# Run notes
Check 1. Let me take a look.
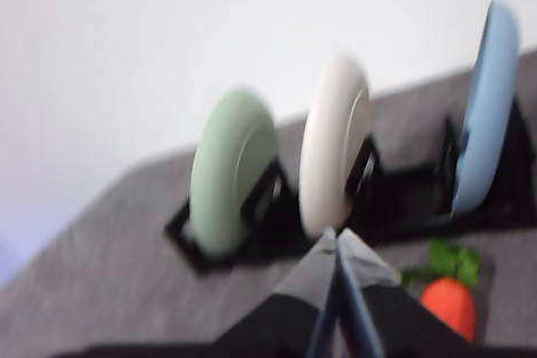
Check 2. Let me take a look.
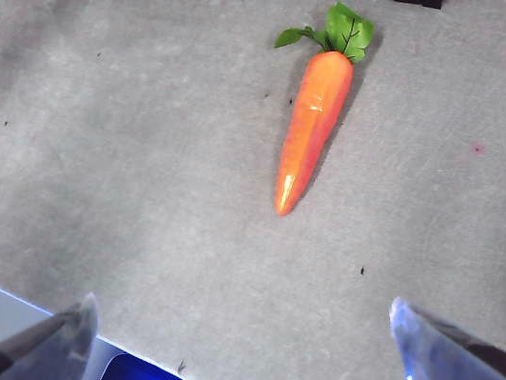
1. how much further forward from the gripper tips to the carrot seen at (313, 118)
Close to 23.9 centimetres.
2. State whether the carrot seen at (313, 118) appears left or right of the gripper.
The carrot seen at (313, 118)? right.
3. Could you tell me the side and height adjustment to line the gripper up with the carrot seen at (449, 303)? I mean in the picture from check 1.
8.1 centimetres to the right and 17.0 centimetres down to line up with the carrot seen at (449, 303).
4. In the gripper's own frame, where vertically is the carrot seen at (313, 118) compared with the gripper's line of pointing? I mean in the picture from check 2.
Moving 2.9 centimetres up aligns it.
